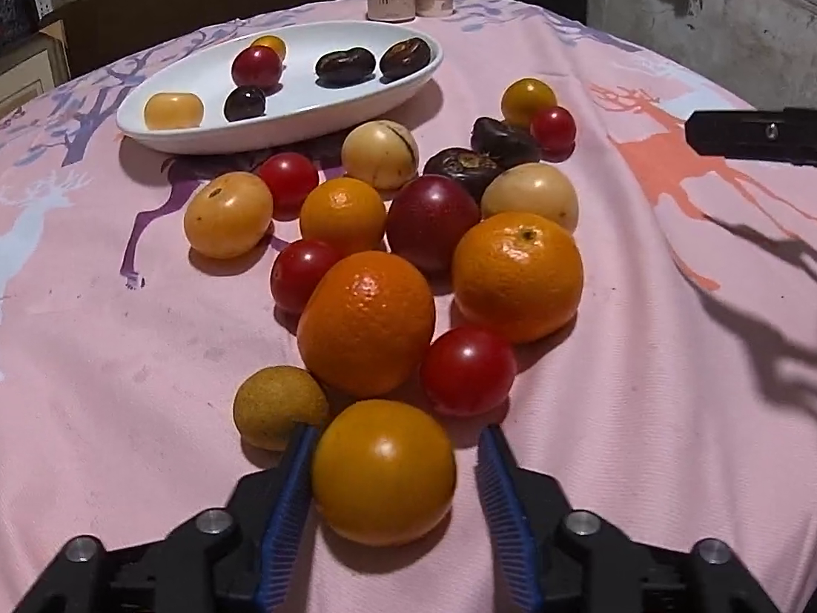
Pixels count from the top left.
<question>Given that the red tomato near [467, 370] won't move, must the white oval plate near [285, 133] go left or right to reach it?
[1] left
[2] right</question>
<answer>[2] right</answer>
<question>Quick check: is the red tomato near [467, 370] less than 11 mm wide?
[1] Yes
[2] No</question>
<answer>[2] No</answer>
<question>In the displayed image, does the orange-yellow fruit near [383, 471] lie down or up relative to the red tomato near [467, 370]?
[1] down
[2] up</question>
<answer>[1] down</answer>
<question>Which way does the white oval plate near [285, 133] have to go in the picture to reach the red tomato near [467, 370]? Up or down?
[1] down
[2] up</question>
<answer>[1] down</answer>
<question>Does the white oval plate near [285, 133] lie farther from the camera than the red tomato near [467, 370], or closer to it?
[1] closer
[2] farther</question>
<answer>[2] farther</answer>
